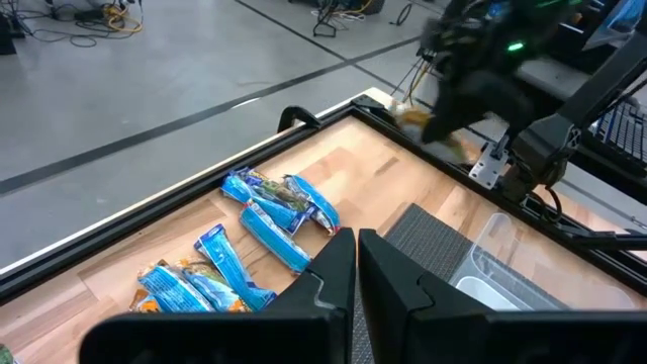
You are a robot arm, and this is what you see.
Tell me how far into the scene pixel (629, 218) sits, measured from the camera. ~7.2 ft
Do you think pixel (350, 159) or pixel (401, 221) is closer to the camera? pixel (401, 221)
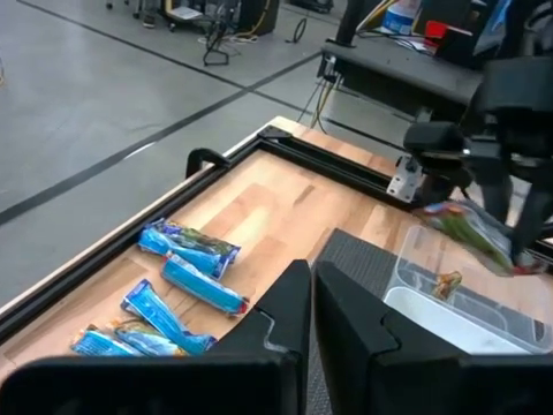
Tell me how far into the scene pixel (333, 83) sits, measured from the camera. ~3.6 ft
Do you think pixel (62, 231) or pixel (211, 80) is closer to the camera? pixel (62, 231)
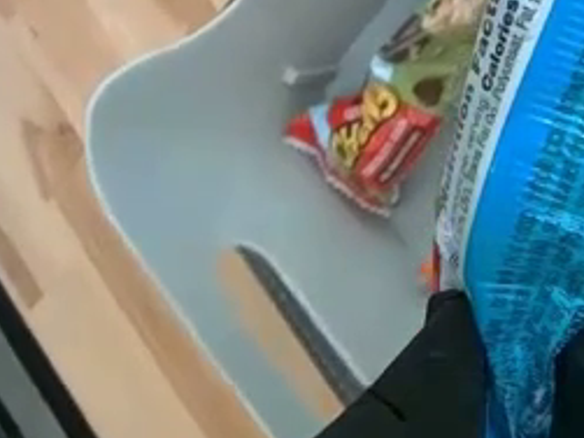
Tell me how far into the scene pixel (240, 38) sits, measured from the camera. ~0.6 ft
